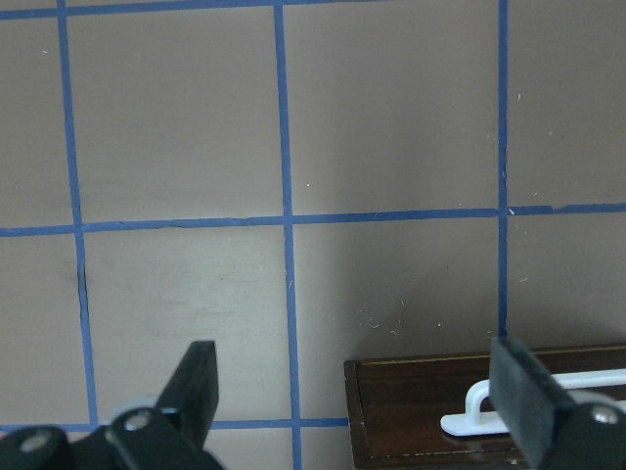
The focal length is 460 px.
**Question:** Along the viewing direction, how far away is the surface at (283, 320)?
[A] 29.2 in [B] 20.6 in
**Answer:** B

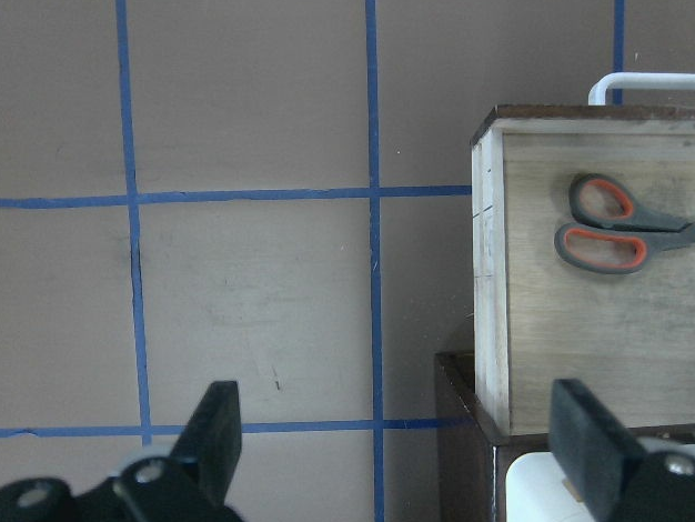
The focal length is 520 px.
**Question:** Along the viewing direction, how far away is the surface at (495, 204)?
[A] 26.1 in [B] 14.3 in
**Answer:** B

